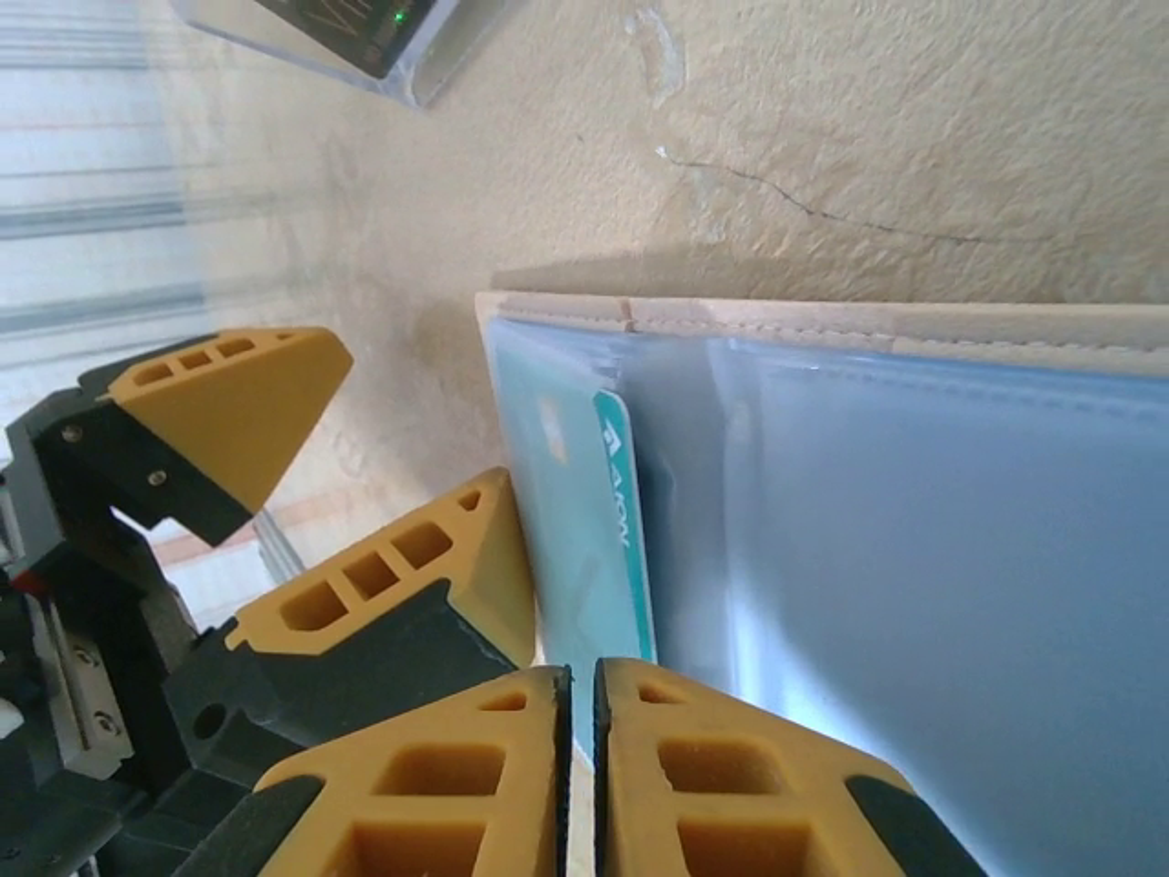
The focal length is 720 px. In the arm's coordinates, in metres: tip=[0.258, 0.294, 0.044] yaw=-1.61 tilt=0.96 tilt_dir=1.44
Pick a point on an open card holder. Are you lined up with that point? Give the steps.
Open card holder: pixel (914, 549)
Going straight down, the gripper lands at: (740, 617)
Gap right in the image ≈ 0.025 m
Gap up in the image ≈ 0.024 m
Image right, in the arm's axes = (cos(yaw), sin(yaw)) = (cos(-1.61), sin(-1.61)) = (-0.039, -0.999)
Image up, in the arm's axes = (-sin(yaw), cos(yaw)) = (0.999, -0.039)
Move = gap right * image right + gap up * image up = 0.025 * (-0.039, -0.999) + 0.024 * (0.999, -0.039) = (0.023, -0.026) m
Goal = tip + move = (0.258, 0.294) + (0.023, -0.026) = (0.281, 0.268) m
Length of the move = sqrt(0.023^2 + (-0.026)^2) = 0.035 m
Lined up (within 0.02 m)? 0.035 >= 0.02, so no
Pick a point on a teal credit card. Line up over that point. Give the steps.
Teal credit card: pixel (618, 512)
Going straight down, the gripper lands at: (740, 617)
Gap right in the image ≈ -0.019 m
Gap up in the image ≈ 0.012 m
Image right, in the arm's axes = (cos(yaw), sin(yaw)) = (cos(-1.61), sin(-1.61)) = (-0.039, -0.999)
Image up, in the arm's axes = (-sin(yaw), cos(yaw)) = (0.999, -0.039)
Move = gap right * image right + gap up * image up = -0.019 * (-0.039, -0.999) + 0.012 * (0.999, -0.039) = (0.013, 0.019) m
Goal = tip + move = (0.258, 0.294) + (0.013, 0.019) = (0.271, 0.313) m
Length of the move = sqrt(0.013^2 + 0.019^2) = 0.023 m
Lined up already (within 0.02 m)? 0.023 >= 0.02, so no
